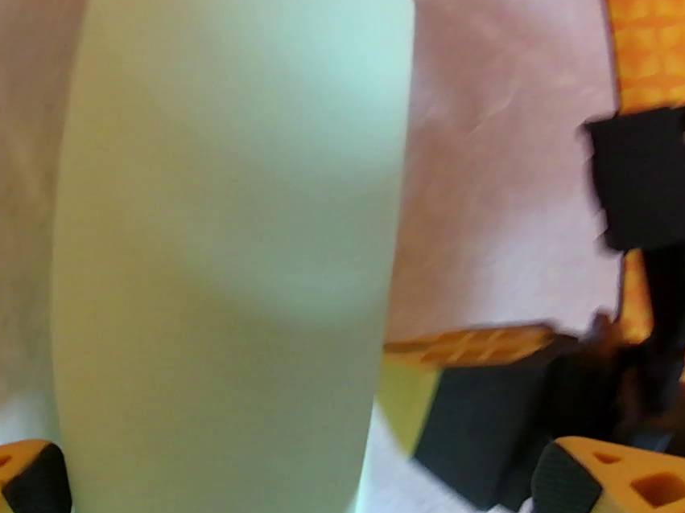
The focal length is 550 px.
How far must I push the gripper forward so the fingertips line up with the paper at <225, 223>?
Answer:
0.7 centimeters
Gripper-frame vertical error to the paper at <225, 223>?
(A) up: 4.5 centimeters
(B) down: 4.5 centimeters
Answer:
A
Which way is the paper at <225, 223> from the fingertips, left or right, and how far?
Answer:
Left: 0.3 centimeters
